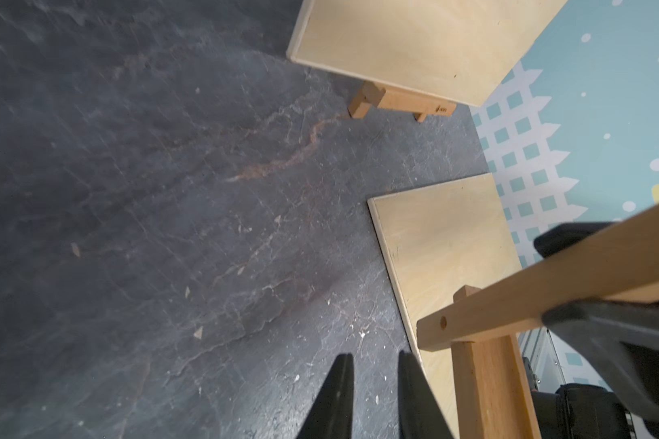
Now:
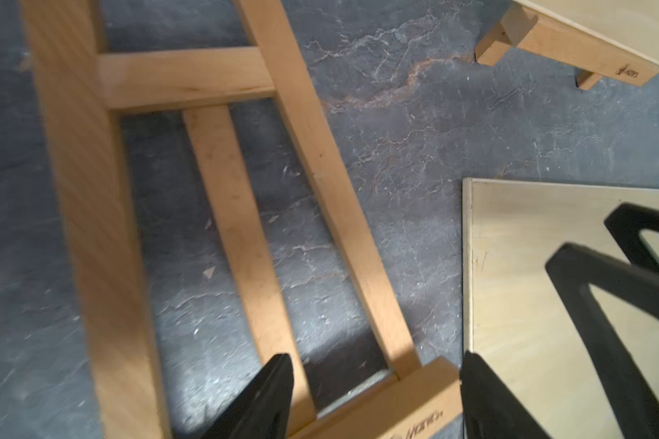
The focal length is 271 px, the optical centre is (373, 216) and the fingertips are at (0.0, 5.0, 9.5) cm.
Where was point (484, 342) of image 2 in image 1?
[414, 311]
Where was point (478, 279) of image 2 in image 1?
[398, 267]
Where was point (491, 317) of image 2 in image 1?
[414, 292]
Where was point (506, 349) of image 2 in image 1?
[430, 309]
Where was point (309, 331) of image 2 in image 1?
[293, 351]
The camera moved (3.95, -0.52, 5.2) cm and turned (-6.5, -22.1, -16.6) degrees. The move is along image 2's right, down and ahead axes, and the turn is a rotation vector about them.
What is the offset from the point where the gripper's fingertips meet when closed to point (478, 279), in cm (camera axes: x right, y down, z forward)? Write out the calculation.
Same point in image 1: (398, 267)
Lens distortion: small, but non-square pixels can throw off triangulation
Depth by eye ≈ 21.8 cm
Right of the camera ≈ 8.5 cm
Down from the camera ≈ 4.7 cm
From the fingertips = (right, down, depth) - fingertips = (8.5, 4.7, 21.8) - (0.0, 5.0, 9.5) = (8.5, -0.3, 12.3) cm
Would closing now pinch that exact spot? no
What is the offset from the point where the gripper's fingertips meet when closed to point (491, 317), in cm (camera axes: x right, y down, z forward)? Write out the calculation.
Same point in image 1: (414, 292)
Lens distortion: small
Corrected for the turn = (414, 292) rotated by (6.5, 22.1, 16.6) degrees = (506, 293)
Parallax in y = 293 - 317 = -24 px
Pixels from centre = 293 - 216 = 77 px
Depth = (focal length * move down - pixels from centre * move ahead) / parallax = (271 * (-0.52) - 77 * 5.2) / (-24) = (-140.92 - 400.4) / (-24) = -541.32 / (-24) = 22.6 cm
Right of the camera ≈ 9.8 cm
Down from the camera ≈ 7.9 cm
From the fingertips = (right, down, depth) - fingertips = (9.8, 7.9, 22.6) - (0.0, 5.0, 9.5) = (9.8, 2.9, 13.1) cm
Would closing now pinch that exact spot? no
